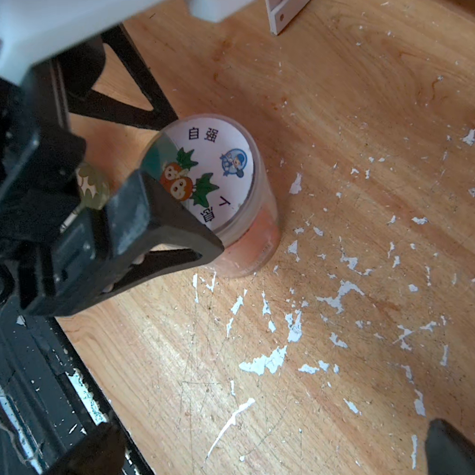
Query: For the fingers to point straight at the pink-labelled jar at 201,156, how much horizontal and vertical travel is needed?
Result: Translate 0.043 metres to the left and 0.056 metres up.
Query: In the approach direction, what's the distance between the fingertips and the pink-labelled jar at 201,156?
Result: About 0.130 metres.
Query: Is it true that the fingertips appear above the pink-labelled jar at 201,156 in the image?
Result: No.
